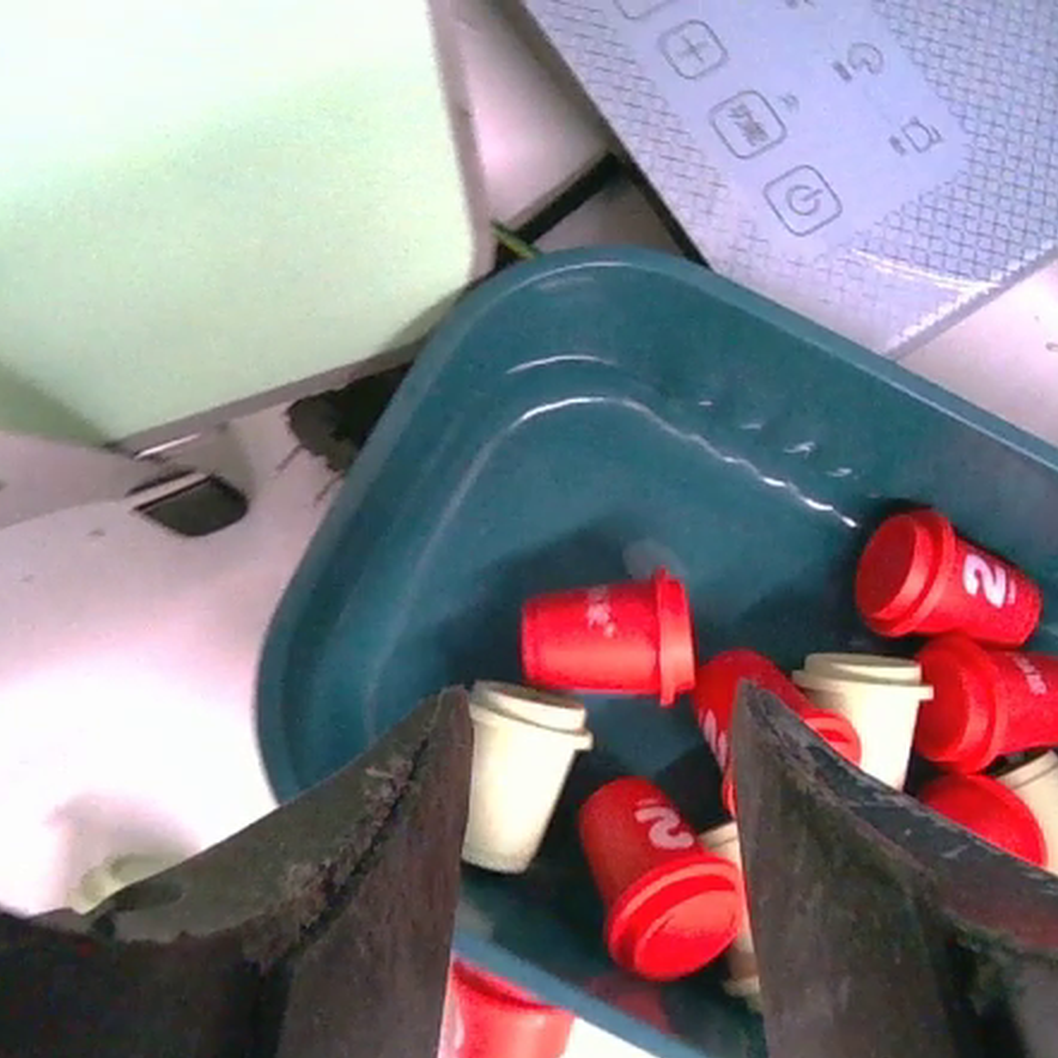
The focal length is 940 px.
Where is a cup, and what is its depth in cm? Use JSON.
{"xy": [671, 896], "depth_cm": 21.5}
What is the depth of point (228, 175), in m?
0.183
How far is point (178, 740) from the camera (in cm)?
25.5
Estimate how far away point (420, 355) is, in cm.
21.4
